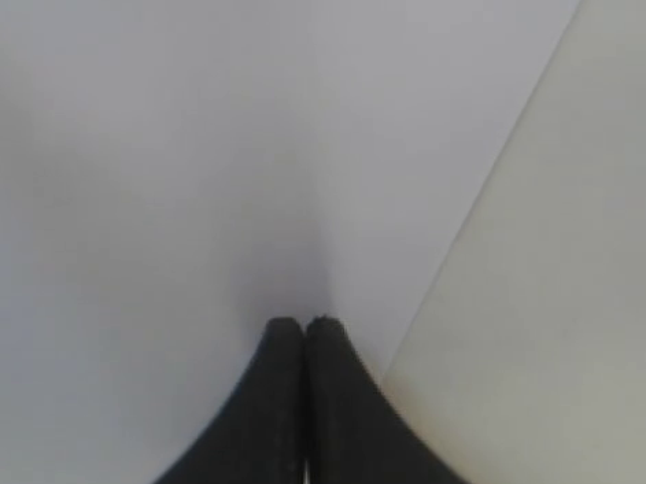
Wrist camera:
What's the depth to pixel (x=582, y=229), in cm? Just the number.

13.1

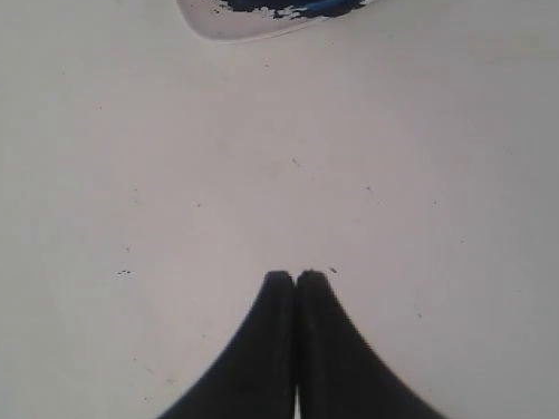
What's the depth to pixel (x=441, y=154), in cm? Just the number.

35.7

